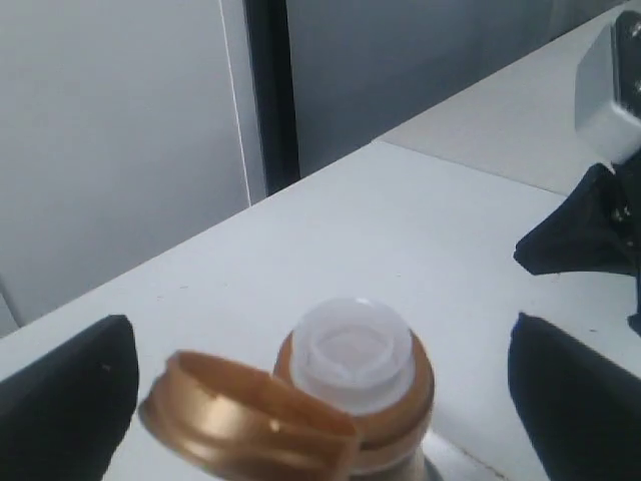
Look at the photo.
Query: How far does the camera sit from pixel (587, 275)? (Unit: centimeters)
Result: 49.5 cm
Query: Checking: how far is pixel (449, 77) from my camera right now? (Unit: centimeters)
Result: 145.2 cm
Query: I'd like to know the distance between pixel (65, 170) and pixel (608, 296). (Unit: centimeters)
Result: 78.6 cm
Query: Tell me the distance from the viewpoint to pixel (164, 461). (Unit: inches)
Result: 14.2 in
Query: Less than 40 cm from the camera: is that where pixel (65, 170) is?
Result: no
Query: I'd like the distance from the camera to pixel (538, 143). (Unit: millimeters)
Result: 758 mm
